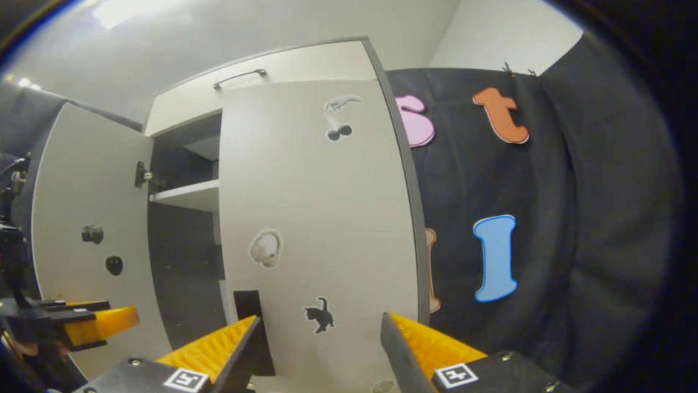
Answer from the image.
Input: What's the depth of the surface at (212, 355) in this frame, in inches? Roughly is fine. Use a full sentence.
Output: Along the camera's viewing axis, the surface at (212, 355) is 3 inches out.
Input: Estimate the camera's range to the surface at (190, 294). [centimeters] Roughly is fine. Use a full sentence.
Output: From the lens, the surface at (190, 294) is about 44 centimeters away.
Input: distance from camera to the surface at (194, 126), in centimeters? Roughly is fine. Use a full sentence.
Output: The surface at (194, 126) lies at roughly 40 centimeters from the camera.
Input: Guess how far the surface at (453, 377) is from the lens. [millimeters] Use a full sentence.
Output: The estimated depth of the surface at (453, 377) from the camera is 59 millimeters.
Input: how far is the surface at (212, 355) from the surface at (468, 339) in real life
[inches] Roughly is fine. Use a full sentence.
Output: Measured in 3D, the distance from the surface at (468, 339) to the surface at (212, 355) is 34 inches.
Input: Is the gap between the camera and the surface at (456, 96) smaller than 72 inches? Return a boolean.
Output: True
